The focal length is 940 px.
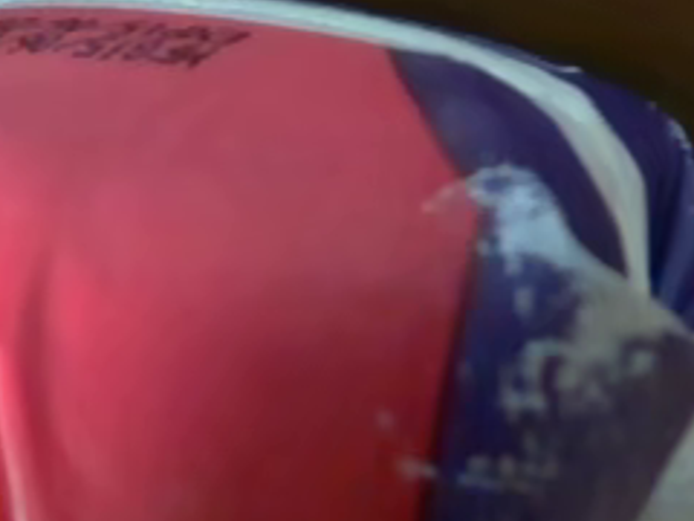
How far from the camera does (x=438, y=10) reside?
89mm

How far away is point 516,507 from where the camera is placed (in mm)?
52

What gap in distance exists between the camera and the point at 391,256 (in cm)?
5.3

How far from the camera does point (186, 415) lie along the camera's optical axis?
0.051m

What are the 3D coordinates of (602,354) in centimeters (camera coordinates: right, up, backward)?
(1.3, -0.5, -5.3)

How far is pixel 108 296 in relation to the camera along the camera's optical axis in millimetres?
53

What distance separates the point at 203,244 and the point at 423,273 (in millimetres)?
12

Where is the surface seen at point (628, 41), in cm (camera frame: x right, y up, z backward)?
(2.3, 1.8, -8.5)

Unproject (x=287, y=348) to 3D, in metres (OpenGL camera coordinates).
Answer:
(-0.003, -0.005, -0.052)

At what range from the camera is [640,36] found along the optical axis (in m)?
0.085

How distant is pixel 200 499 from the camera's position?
51 millimetres

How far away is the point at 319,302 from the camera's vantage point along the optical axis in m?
0.052

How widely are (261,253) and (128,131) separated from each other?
13 millimetres

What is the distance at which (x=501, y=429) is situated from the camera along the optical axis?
0.052 m

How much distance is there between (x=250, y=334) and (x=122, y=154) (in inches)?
0.58
